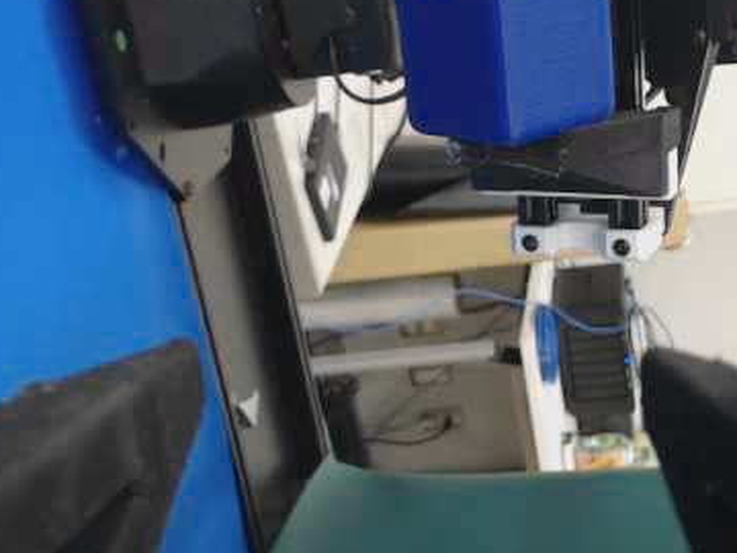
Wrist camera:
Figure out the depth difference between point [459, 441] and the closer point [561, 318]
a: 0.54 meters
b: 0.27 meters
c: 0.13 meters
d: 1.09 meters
a

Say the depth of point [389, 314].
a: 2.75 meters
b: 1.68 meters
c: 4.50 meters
a

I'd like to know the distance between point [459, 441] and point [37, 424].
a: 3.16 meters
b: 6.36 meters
a

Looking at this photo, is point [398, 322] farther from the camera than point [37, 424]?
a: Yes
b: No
a

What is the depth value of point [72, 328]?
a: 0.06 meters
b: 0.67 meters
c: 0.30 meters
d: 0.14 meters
b

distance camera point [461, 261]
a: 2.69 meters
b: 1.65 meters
a

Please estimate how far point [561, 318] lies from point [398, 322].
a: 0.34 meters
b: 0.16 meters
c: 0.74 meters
a

